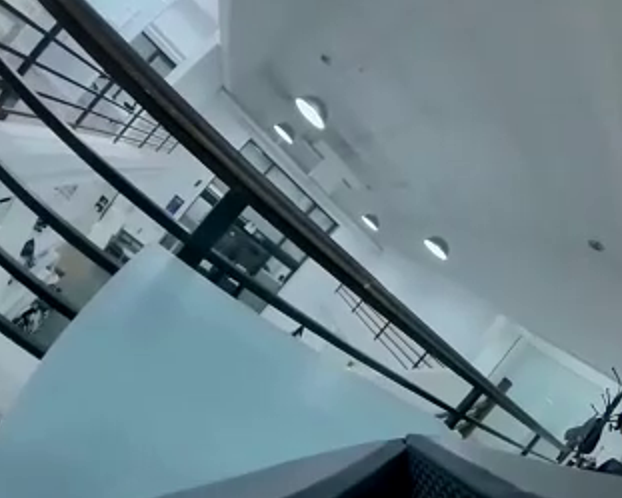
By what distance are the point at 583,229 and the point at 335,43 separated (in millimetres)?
4173

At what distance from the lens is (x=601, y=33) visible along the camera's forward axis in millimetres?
1380

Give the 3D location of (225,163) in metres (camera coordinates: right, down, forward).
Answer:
(-0.210, -0.205, 0.754)

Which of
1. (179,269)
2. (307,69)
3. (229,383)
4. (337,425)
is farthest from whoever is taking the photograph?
(307,69)

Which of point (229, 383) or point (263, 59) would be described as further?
point (263, 59)

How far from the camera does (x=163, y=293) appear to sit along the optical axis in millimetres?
521

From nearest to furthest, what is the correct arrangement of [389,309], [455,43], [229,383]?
1. [229,383]
2. [389,309]
3. [455,43]

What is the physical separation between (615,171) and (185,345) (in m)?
3.596

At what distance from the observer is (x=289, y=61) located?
193.17 inches

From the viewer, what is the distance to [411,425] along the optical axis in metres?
0.782

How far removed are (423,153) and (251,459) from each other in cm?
476.5

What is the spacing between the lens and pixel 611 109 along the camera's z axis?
66.52 inches

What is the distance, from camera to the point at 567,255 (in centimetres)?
326.7

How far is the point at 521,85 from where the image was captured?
92.39 inches

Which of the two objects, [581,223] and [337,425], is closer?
[337,425]

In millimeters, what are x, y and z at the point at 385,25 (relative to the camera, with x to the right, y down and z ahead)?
(681, -2639, 3109)

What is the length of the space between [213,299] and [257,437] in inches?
13.99

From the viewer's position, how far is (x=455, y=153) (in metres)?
3.842

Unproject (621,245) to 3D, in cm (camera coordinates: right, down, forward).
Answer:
(360.8, -16.3, 237.6)

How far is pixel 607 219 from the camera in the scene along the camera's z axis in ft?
7.812

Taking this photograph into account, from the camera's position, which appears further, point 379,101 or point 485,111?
point 379,101

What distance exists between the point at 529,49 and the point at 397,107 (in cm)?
217.2

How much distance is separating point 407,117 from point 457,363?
12.760 ft
